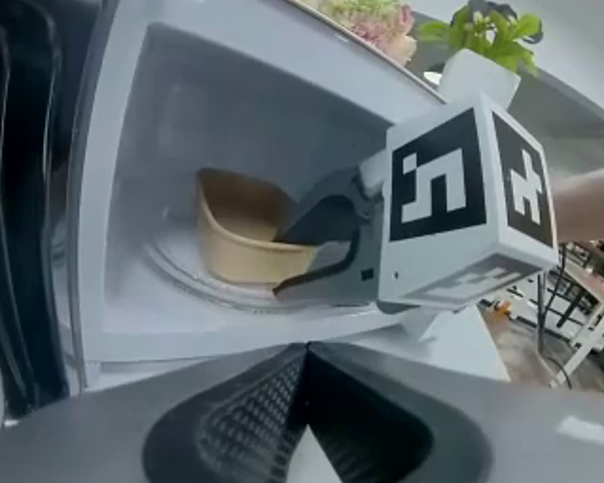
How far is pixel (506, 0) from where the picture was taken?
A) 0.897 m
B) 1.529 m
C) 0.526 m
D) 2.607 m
B
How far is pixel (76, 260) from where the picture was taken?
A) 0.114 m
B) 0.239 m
A
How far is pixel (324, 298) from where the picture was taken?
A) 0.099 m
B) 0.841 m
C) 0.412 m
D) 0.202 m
D
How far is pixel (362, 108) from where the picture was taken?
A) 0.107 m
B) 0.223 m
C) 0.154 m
C
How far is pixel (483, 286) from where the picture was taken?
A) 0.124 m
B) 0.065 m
A
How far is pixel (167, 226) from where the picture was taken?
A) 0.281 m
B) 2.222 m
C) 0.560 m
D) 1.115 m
A
